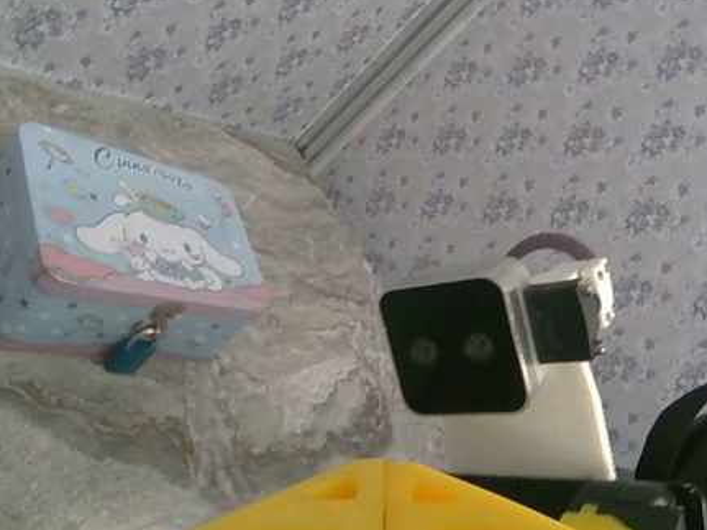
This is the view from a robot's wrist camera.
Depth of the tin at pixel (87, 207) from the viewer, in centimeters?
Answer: 40.8
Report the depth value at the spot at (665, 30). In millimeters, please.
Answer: 694
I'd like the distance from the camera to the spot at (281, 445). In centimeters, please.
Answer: 51.0
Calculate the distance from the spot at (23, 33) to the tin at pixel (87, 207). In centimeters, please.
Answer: 25.8
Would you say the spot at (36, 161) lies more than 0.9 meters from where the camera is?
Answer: Nope.
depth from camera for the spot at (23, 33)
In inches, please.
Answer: 22.2
